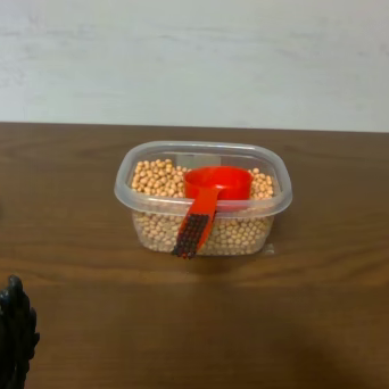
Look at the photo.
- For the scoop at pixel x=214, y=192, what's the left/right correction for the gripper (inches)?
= right: 0.2
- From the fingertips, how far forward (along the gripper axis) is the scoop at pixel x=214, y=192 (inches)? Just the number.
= 8.2
